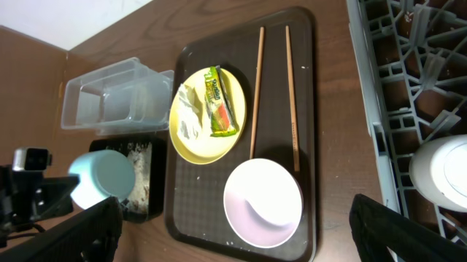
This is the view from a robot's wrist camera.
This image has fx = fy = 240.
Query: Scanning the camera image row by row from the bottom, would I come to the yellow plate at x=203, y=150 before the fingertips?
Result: no
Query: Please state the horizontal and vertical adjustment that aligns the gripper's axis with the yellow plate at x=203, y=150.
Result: left by 5.6 centimeters and down by 15.3 centimeters
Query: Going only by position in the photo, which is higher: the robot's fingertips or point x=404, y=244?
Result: the robot's fingertips
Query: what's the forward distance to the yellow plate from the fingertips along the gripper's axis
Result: 32.5 centimeters
